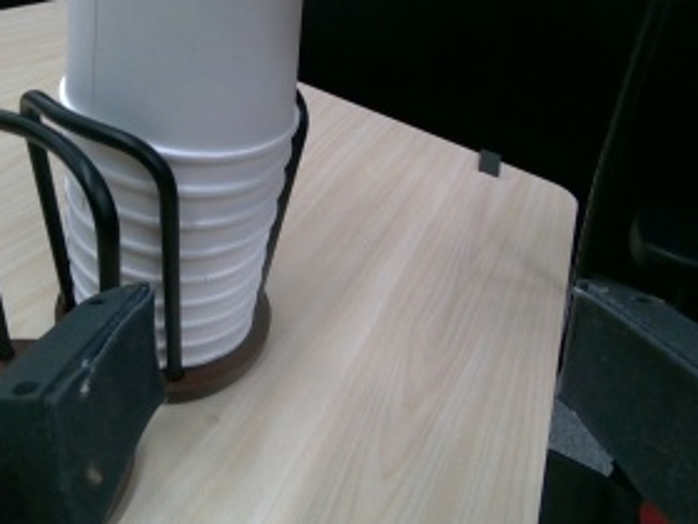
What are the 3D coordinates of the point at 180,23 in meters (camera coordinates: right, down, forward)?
(-0.049, -0.069, 0.155)

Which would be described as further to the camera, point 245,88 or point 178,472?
point 178,472

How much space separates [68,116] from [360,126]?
1.250ft

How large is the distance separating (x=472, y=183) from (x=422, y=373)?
0.244 m

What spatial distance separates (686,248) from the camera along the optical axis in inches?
14.99

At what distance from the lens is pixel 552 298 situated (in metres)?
0.388

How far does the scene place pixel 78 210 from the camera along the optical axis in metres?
0.198

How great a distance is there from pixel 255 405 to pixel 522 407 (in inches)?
5.76

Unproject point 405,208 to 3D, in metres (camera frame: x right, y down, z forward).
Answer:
(0.043, -0.042, 0.428)

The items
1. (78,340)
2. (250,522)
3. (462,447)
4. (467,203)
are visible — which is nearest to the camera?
(78,340)

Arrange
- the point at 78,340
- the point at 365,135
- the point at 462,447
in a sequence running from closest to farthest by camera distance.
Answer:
1. the point at 78,340
2. the point at 462,447
3. the point at 365,135

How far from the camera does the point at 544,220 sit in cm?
47.2

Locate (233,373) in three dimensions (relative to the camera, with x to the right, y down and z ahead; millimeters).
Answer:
(-55, 53, 252)

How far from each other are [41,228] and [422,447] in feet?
0.807

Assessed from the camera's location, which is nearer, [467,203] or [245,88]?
[245,88]

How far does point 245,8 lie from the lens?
160 mm

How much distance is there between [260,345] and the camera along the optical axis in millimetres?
268

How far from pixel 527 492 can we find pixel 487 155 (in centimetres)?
35.7

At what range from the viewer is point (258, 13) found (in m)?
0.163

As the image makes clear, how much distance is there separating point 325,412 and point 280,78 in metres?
0.156

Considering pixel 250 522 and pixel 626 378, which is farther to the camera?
pixel 250 522

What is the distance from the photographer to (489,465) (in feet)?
0.866

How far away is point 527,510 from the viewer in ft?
0.824
